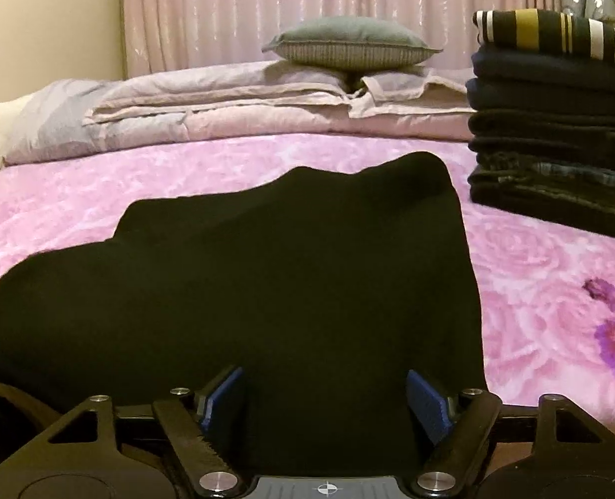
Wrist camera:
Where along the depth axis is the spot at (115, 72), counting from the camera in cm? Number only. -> 162.8
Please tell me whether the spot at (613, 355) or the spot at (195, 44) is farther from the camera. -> spot at (195, 44)
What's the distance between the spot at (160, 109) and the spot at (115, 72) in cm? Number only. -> 122.1
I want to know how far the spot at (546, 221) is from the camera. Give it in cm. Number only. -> 39.0
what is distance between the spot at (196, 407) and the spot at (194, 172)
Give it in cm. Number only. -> 56.6
